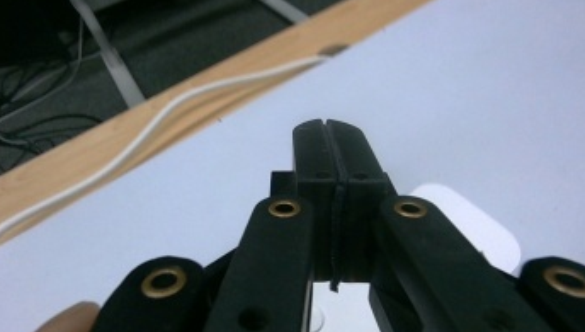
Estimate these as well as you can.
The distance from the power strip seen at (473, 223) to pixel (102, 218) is 0.251 meters.
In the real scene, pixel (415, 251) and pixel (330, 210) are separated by 0.023 meters, point to point.
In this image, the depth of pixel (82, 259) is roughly 0.252 meters.
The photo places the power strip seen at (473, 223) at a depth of 0.205 meters.
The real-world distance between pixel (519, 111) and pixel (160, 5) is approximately 1.978 meters.
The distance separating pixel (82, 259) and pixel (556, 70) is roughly 0.411 meters.
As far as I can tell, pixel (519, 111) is 0.294 meters from the camera.
